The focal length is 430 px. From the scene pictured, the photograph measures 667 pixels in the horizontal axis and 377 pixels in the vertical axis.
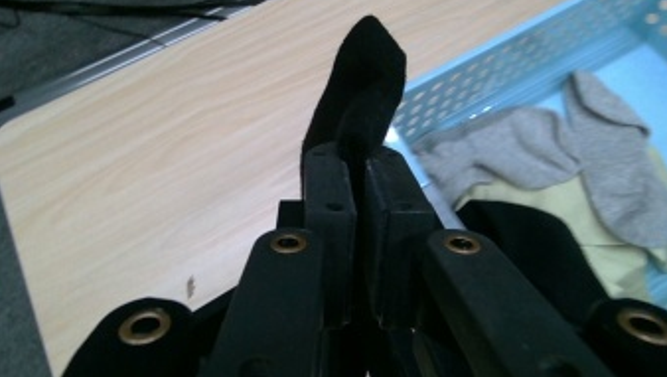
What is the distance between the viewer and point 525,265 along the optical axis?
26.1 cm

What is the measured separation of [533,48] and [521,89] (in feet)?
0.157

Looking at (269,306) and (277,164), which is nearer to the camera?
(269,306)

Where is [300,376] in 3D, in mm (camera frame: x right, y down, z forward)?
(-4, 22, 51)

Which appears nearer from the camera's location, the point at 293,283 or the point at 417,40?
the point at 293,283

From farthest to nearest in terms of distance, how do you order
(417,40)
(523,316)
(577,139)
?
(417,40) > (577,139) > (523,316)

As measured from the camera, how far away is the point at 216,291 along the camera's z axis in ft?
1.045

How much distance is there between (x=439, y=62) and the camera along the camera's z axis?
0.390 metres

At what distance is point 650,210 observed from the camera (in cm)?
30.3

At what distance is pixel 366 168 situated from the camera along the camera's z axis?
0.109m

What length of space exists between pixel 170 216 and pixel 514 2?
373mm

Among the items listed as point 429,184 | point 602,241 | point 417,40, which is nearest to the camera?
point 429,184

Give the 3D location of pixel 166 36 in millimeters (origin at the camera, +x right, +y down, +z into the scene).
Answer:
(-479, -436, 1204)

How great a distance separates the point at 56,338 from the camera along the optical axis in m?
0.309

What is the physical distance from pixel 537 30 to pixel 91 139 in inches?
14.61

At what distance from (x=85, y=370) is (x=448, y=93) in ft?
0.995

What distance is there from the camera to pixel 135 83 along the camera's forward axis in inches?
15.29

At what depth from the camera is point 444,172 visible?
0.322m

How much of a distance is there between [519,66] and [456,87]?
6.8 cm

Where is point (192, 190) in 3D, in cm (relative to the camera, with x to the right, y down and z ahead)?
(-11.6, 0.2, 34.9)

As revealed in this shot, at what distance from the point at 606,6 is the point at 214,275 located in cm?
37.1

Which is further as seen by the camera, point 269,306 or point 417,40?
point 417,40

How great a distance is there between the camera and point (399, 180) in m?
0.098
